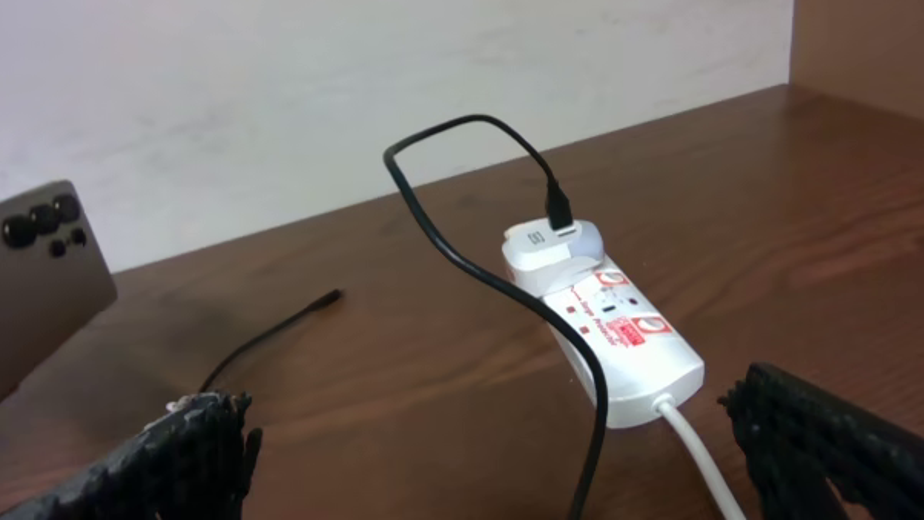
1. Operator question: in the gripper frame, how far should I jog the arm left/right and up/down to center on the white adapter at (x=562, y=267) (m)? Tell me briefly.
It's 0.061 metres to the right and 0.087 metres down.
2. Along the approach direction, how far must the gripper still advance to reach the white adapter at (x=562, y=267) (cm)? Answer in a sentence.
Measured along the approach axis, the fingertips are short of the white adapter at (x=562, y=267) by 23.3 centimetres.
